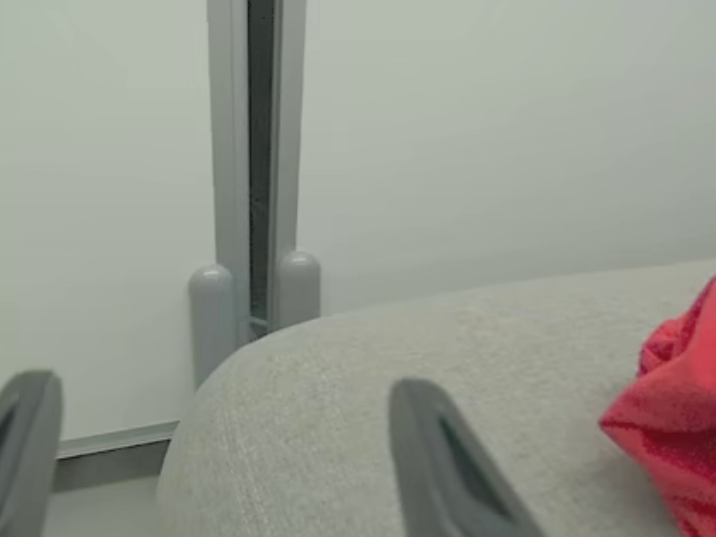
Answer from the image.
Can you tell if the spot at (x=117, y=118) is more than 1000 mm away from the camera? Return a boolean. False
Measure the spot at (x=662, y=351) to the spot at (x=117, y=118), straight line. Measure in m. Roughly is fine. Approximately 0.45 m.
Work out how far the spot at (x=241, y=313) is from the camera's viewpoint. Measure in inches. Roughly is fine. Approximately 29 in.
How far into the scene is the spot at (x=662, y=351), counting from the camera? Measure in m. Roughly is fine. Approximately 0.33 m.
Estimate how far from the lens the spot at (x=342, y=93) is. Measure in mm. Approximately 689 mm.
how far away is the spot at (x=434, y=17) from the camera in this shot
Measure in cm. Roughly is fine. Approximately 69 cm.
